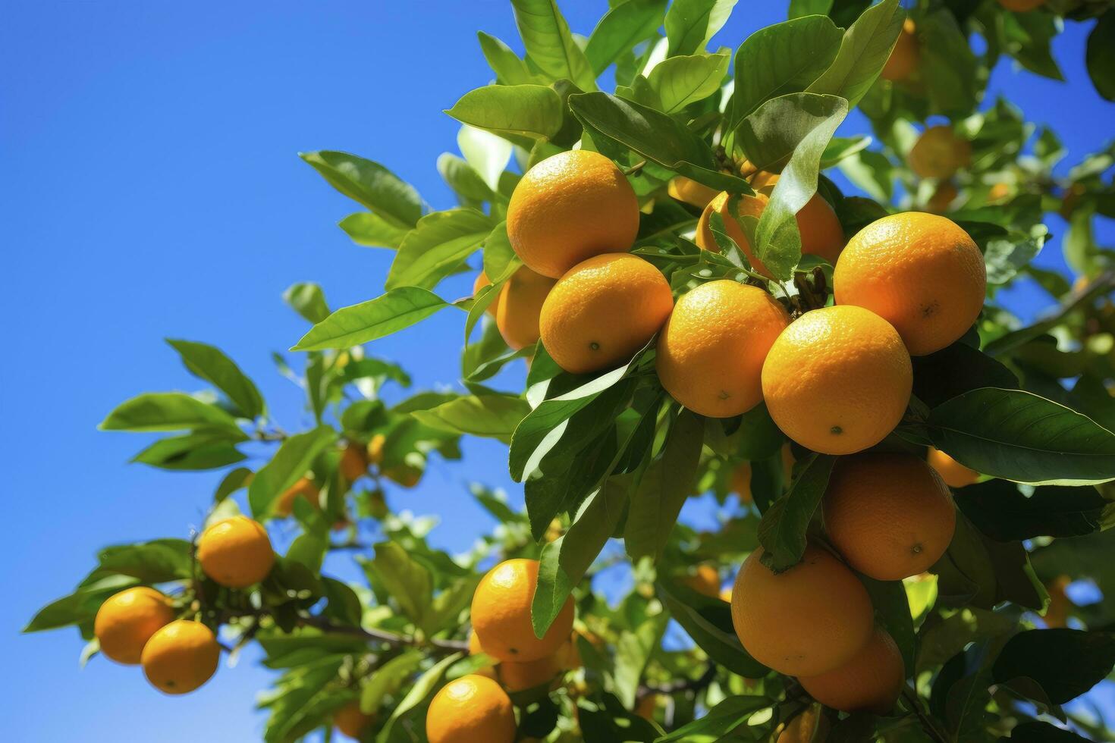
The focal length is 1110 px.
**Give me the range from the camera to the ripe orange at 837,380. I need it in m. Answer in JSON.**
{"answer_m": 0.498}

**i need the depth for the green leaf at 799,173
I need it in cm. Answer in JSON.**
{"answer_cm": 53.4}

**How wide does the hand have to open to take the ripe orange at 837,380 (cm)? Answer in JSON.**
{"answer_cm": 6.9}

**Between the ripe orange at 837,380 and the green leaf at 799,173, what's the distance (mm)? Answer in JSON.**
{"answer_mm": 106}

